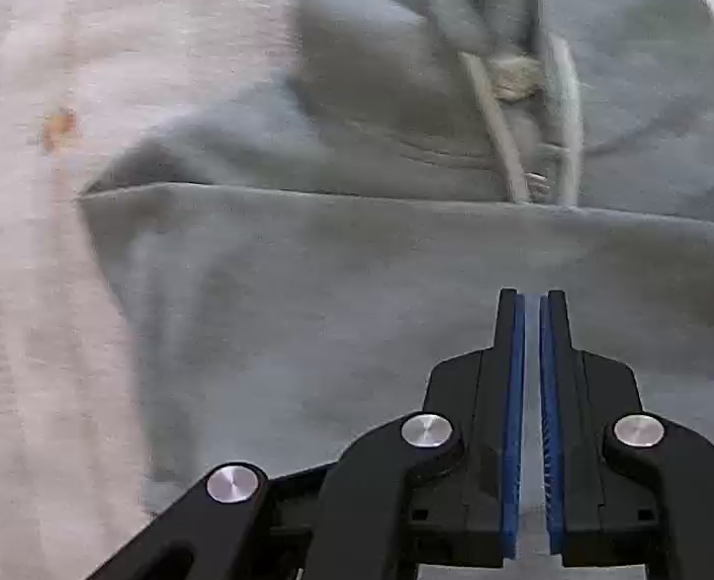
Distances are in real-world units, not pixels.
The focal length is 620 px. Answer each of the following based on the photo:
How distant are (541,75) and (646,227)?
9.6cm

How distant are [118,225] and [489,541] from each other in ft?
1.05

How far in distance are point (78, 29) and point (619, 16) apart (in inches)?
13.78

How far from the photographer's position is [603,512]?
70mm

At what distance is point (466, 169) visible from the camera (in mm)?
305

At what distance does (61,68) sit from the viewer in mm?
369

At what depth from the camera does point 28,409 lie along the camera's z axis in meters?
0.36

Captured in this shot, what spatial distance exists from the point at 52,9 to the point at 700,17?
432mm

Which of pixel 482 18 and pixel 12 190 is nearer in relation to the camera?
pixel 482 18

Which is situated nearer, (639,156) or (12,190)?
(639,156)

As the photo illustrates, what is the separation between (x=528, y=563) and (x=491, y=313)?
0.450ft

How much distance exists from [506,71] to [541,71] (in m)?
0.02

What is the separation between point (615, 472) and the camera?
2.95 inches

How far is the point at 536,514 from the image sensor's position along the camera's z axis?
0.966 ft

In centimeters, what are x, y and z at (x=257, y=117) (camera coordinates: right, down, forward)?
(-5.6, -8.9, 32.3)

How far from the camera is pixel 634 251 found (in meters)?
0.29

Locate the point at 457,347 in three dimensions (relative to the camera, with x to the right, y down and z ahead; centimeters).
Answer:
(4.9, 2.9, 30.9)

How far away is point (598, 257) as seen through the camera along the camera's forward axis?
294 mm

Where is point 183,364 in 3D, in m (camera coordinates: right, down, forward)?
(-0.098, 0.044, 0.339)

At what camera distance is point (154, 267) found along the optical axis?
341 mm

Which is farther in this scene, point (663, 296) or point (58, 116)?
point (58, 116)
